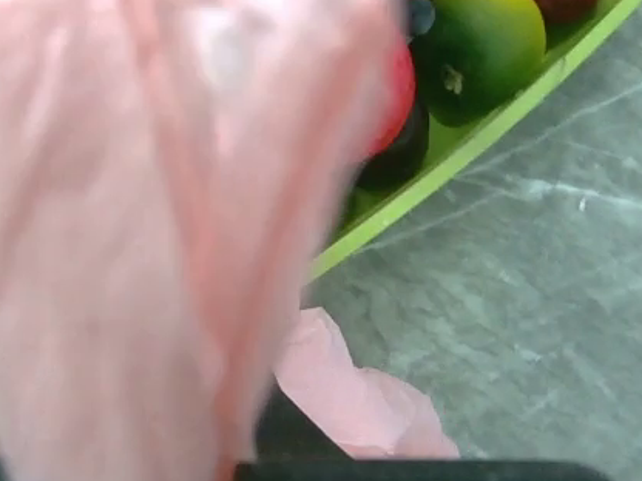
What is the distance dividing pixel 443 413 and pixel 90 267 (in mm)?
354

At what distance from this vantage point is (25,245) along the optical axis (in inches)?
2.46

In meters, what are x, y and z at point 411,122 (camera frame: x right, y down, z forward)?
(0.046, -0.062, 0.360)

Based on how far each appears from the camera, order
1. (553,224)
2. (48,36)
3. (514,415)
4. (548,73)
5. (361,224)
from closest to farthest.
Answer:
(48,36)
(361,224)
(548,73)
(514,415)
(553,224)

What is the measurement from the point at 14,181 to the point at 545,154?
1.365 feet

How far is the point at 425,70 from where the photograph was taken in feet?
1.310

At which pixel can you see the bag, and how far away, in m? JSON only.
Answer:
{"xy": [101, 159], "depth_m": 0.067}

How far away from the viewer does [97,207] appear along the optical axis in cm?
6.5

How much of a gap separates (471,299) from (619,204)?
0.117m

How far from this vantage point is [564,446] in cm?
39.8

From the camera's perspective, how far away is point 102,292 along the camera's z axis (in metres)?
0.064

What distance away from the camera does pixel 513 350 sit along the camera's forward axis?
406 mm

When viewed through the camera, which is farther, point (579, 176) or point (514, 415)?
point (579, 176)

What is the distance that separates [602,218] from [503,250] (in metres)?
0.069

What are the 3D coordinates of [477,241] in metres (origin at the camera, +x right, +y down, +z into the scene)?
(0.094, 0.001, 0.419)

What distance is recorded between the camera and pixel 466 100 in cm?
39.6

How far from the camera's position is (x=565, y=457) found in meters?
0.396
